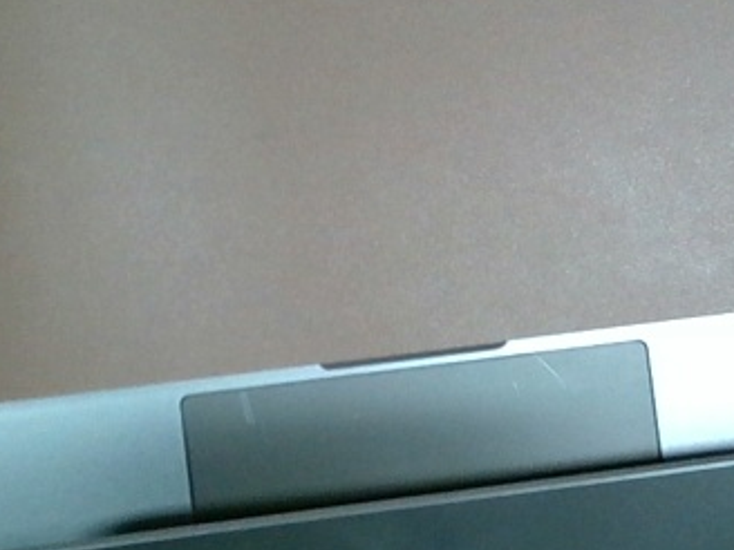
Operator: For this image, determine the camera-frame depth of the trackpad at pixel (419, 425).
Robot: approx. 248 mm
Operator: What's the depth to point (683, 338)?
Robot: approx. 243 mm
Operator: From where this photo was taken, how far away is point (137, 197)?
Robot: approx. 269 mm
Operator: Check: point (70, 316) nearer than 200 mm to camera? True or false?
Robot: false
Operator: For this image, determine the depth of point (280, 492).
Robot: approx. 250 mm
